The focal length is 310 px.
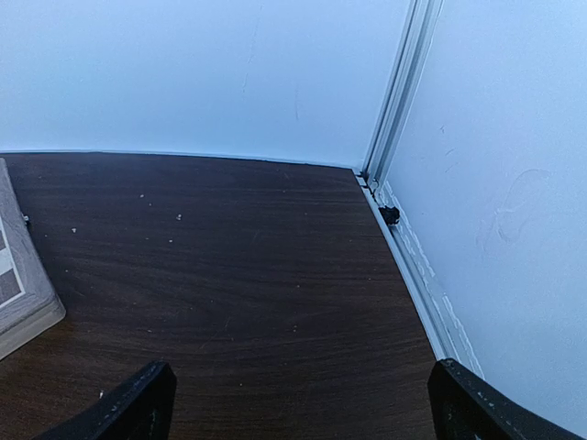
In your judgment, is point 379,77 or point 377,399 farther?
point 379,77

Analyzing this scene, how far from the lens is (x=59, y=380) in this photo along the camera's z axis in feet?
0.482

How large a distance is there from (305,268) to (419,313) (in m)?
0.112

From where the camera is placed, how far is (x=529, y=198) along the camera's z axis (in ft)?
0.690

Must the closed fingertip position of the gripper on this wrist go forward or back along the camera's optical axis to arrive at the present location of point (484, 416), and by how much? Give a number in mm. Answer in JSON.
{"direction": "back", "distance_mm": 33}

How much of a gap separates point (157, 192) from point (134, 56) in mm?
191

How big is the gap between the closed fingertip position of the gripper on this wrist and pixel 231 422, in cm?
10.8

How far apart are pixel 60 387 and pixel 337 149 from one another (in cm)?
44.4

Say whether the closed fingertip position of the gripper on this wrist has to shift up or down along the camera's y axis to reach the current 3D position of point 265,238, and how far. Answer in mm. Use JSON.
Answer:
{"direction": "up", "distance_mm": 35}

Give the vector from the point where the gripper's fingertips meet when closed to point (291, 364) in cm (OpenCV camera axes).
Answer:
(-0.7, 4.8, 11.0)

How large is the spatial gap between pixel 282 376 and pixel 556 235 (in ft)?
0.750

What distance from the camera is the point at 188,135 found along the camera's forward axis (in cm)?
41.5

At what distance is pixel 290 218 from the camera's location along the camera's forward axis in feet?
1.086

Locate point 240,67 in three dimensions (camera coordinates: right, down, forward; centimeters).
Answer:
(-7.4, -19.5, 36.7)

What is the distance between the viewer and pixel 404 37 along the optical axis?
0.364 metres

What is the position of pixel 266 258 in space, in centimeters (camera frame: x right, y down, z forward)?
(-2.9, 3.6, 27.9)

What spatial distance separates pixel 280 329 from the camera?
22.4 cm

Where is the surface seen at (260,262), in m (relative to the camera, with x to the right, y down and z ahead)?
(-0.033, 0.039, 0.274)

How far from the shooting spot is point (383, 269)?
295 millimetres

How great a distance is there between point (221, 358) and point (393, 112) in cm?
38.9

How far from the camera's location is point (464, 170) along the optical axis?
0.298m

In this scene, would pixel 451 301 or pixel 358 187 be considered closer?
pixel 451 301

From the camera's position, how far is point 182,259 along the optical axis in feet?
0.845

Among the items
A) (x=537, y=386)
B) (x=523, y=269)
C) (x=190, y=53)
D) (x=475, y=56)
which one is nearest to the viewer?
(x=537, y=386)

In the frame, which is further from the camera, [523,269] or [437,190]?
[437,190]

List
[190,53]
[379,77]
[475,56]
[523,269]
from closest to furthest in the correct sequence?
1. [523,269]
2. [475,56]
3. [190,53]
4. [379,77]

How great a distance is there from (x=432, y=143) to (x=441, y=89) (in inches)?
2.80
